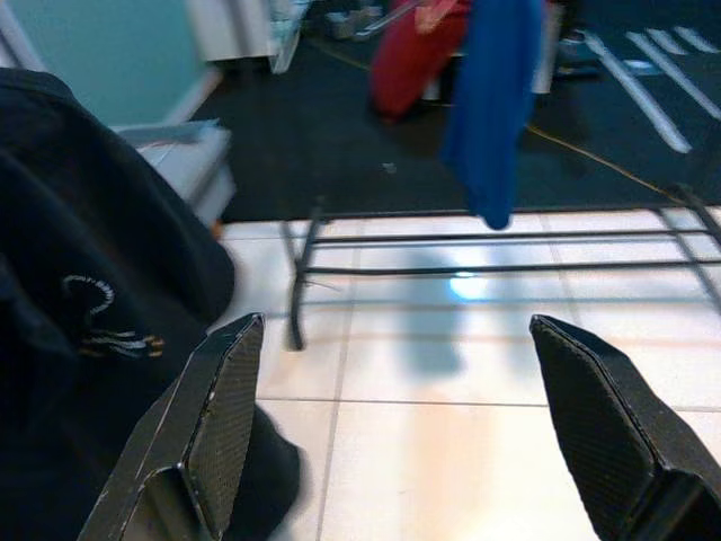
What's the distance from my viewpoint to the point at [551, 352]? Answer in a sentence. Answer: From the viewpoint of this photo, the point at [551, 352] is 0.096 m away.
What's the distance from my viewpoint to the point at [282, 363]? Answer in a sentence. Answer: From the viewpoint of this photo, the point at [282, 363] is 1.022 m away.
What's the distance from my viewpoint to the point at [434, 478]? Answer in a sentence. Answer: From the viewpoint of this photo, the point at [434, 478] is 0.829 m away.
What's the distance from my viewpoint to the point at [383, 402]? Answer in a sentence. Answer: From the viewpoint of this photo, the point at [383, 402] is 0.943 m away.
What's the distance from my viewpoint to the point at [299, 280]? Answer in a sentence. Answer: From the viewpoint of this photo, the point at [299, 280] is 1.019 m away.
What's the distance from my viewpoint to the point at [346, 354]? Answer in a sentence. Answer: From the viewpoint of this photo, the point at [346, 354] is 1.032 m away.
